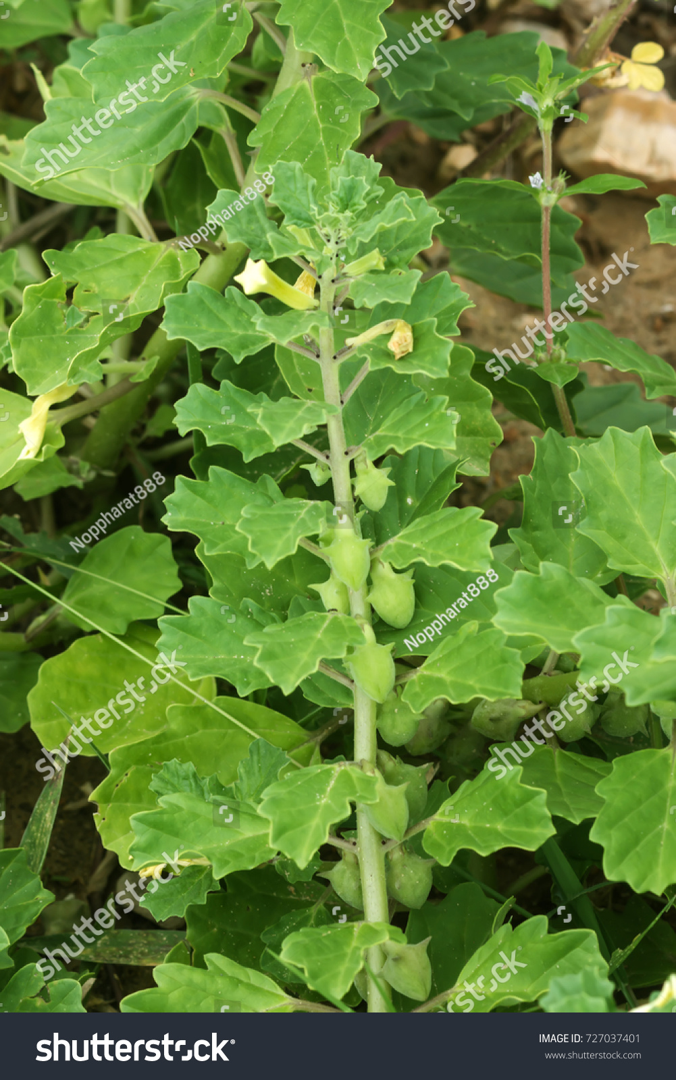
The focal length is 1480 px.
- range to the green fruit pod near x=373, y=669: 42.6 cm.
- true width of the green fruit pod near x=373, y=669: 1.3 cm.
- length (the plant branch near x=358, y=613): 21.9 cm.
